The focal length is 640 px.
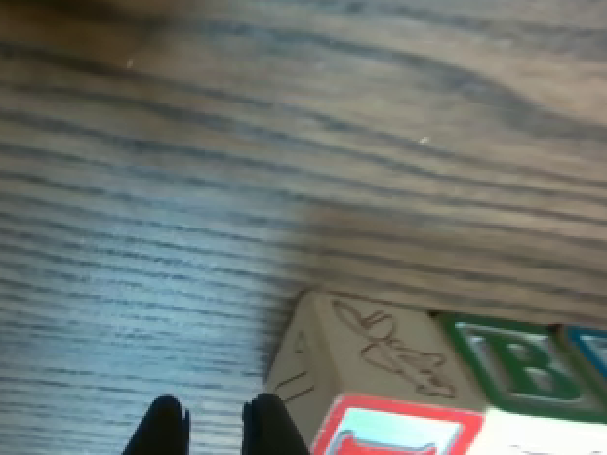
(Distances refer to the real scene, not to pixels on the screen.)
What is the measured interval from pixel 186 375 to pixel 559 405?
2.95 inches

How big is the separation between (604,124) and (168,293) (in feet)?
0.300

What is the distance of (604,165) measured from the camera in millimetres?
135

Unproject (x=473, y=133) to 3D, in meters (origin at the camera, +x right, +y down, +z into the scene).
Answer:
(0.031, -0.018, 0.125)

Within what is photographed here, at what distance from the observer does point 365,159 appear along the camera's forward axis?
0.406ft

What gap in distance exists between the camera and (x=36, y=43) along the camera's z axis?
10.0 cm

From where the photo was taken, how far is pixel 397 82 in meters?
0.117

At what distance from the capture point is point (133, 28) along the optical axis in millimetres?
103

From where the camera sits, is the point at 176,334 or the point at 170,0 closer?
the point at 170,0

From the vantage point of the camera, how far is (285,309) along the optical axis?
13.8cm

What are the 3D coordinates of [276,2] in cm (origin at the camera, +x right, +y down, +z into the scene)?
(-0.5, -3.8, 10.6)

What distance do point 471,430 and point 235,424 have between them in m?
0.057

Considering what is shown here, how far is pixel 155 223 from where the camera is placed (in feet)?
0.398

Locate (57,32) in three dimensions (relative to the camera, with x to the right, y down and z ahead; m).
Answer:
(-0.041, -0.033, 0.100)

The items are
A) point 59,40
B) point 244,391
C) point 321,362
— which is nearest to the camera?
point 59,40

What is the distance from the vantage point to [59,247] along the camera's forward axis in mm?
120

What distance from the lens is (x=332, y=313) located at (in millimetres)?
131

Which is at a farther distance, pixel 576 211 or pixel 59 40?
pixel 576 211

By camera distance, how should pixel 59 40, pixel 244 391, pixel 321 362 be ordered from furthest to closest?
pixel 244 391
pixel 321 362
pixel 59 40

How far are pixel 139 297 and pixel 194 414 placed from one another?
0.036 m

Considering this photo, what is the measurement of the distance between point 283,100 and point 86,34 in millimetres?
36

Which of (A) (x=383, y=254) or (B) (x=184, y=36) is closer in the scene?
(B) (x=184, y=36)

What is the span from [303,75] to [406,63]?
0.019 meters
